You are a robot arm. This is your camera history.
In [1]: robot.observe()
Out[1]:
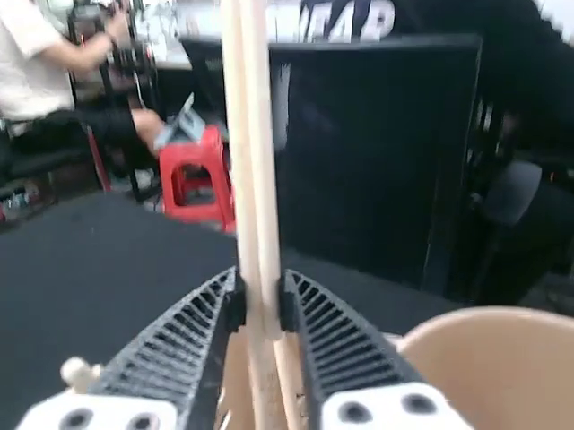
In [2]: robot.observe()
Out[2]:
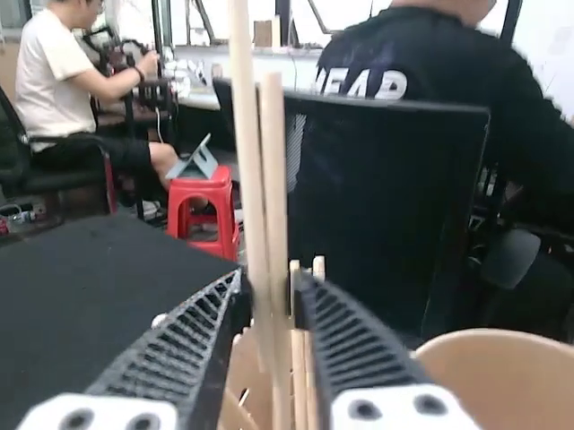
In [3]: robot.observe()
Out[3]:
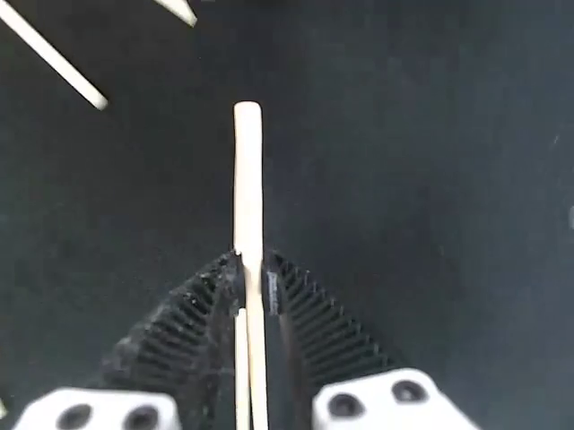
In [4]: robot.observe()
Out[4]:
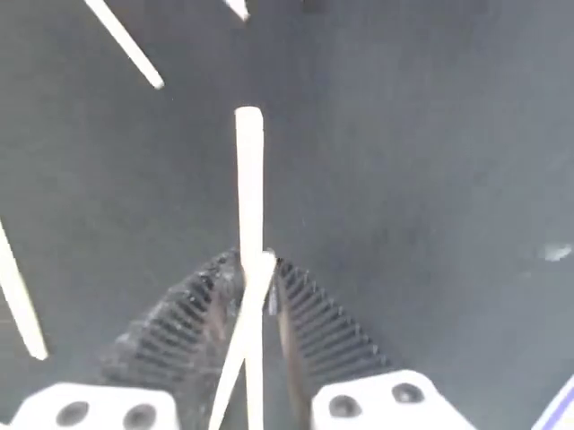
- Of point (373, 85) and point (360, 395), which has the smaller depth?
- Point (360, 395)
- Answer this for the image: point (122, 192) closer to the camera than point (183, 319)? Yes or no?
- No
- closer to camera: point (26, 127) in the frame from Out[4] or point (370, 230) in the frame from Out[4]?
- Point (26, 127) in the frame from Out[4]
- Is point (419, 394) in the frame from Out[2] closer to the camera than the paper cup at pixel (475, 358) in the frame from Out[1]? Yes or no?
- Yes
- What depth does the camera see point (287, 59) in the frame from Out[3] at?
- Approx. 7.5 in
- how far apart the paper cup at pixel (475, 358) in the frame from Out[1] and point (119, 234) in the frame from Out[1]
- Approx. 18.5 in
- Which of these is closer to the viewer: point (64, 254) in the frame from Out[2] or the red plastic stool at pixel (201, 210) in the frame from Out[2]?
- Point (64, 254) in the frame from Out[2]
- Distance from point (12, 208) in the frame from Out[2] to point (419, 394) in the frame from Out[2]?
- Approx. 90.4 in
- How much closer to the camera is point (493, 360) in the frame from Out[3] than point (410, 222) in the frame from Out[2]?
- 10.9 in
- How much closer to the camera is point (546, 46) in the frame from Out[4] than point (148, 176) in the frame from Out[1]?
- 65.0 in
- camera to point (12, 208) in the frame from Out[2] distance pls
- Approx. 75.6 in
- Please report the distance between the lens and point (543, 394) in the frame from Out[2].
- Approx. 6.4 in
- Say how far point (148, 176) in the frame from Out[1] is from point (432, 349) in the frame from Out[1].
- Approx. 75.2 in
